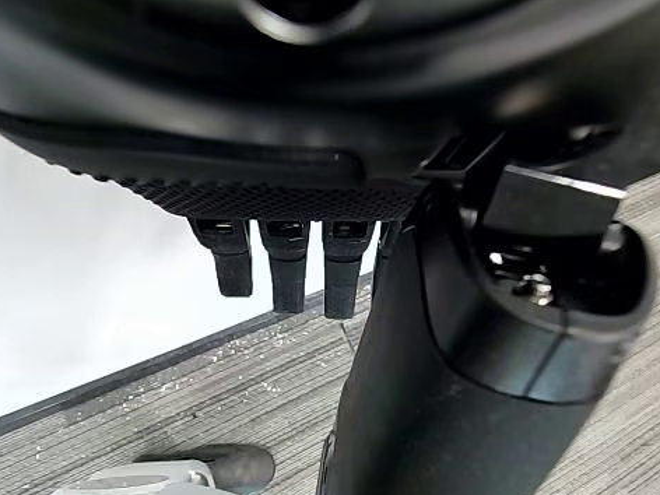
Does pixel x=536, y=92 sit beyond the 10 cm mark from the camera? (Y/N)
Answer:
N
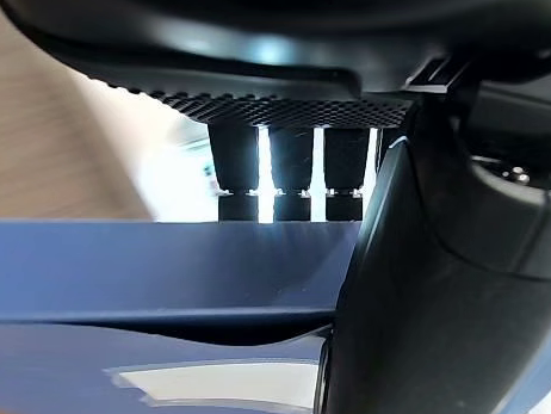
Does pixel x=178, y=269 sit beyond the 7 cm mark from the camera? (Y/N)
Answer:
Y
